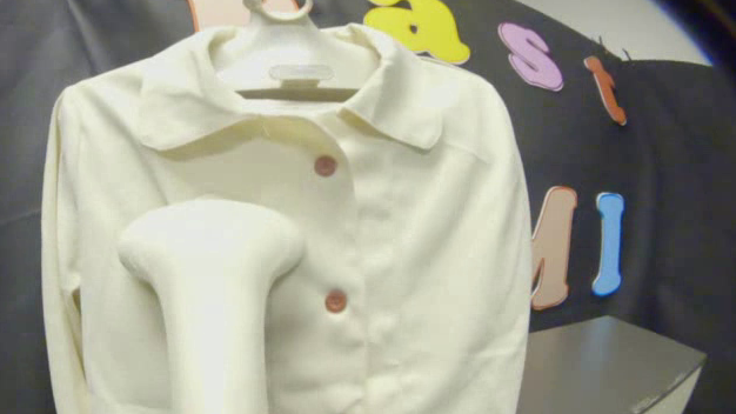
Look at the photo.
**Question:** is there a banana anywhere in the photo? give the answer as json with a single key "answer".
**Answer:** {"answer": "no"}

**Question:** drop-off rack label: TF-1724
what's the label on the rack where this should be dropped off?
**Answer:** the drop-off rack label is TF-1724.

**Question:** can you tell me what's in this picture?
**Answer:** a cream collared shirt with reddish-brown buttons hangs on a white hanger in front of a black backdrop with colourful letters, with a smooth white rounded object in front of it and a dark box-like thing at the lower right.

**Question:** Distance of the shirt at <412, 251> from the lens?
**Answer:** ~271 mm.

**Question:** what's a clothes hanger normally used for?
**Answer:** it's used for hanging up clothes so they keep their shape and don't crease.

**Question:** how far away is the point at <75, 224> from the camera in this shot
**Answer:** ~209 mm.

